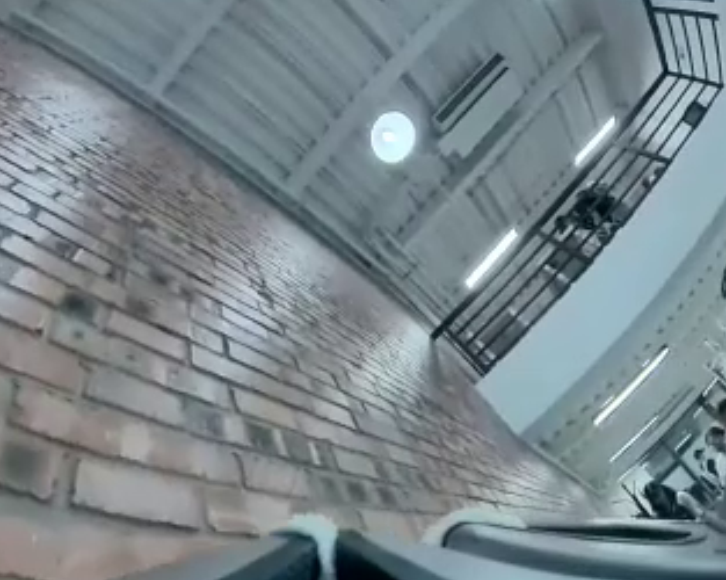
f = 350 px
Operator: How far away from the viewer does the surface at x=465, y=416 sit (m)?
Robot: Measured from the camera, the surface at x=465, y=416 is 1.584 m away.
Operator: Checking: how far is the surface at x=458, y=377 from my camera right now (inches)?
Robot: The distance between the lens and the surface at x=458, y=377 is 102.2 in.
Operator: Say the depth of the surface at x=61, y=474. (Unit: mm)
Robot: The camera is separated from the surface at x=61, y=474 by 189 mm.
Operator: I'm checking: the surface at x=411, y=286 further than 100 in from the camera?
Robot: yes
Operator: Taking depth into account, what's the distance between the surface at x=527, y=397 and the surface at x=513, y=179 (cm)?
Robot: Taking depth into account, the surface at x=527, y=397 and the surface at x=513, y=179 are 404.8 cm apart.
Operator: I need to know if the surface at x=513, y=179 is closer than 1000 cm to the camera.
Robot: yes
